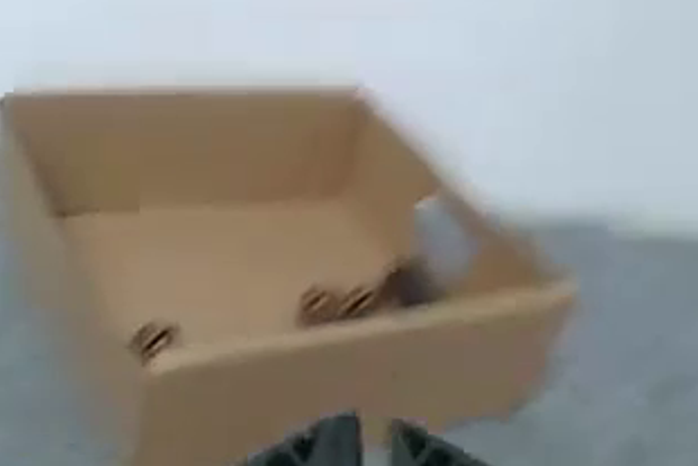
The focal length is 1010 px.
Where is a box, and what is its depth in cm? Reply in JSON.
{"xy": [190, 210], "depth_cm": 51.9}
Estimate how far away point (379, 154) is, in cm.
54.0
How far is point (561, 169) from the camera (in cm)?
61.6
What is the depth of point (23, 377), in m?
0.395
